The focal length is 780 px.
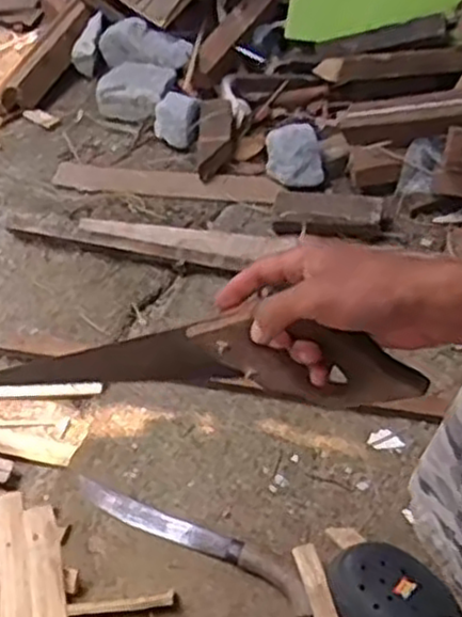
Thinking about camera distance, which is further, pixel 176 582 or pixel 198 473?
pixel 198 473

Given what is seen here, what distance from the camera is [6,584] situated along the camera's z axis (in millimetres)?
642

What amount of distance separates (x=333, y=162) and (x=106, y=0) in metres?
0.63

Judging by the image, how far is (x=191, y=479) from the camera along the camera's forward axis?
1.03 metres

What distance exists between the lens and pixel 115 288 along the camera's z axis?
4.181 feet

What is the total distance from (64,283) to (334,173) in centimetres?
50.2

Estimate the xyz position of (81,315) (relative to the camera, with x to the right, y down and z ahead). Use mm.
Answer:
(-240, 12, 1253)

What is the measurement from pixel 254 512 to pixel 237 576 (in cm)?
9.1

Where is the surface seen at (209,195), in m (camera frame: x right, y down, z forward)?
(-0.038, -0.195, 1.389)

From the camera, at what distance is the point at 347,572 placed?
869 mm

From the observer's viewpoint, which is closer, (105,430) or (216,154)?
(105,430)

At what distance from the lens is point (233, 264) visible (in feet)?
4.13

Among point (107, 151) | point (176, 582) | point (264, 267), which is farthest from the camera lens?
point (107, 151)

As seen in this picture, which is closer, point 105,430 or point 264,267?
point 264,267

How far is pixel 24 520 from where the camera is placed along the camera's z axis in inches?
26.50

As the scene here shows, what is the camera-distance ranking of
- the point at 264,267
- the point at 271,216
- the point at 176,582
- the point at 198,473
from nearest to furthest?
1. the point at 264,267
2. the point at 176,582
3. the point at 198,473
4. the point at 271,216

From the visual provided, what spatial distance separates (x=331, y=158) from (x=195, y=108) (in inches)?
10.91

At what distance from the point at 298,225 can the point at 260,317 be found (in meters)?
0.83

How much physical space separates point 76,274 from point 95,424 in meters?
0.30

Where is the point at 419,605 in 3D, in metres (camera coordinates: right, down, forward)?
(0.203, 0.319, 0.825)

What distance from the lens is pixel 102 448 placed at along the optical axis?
1.07 metres

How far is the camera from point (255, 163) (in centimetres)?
143.5

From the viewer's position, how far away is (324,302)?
1.522ft
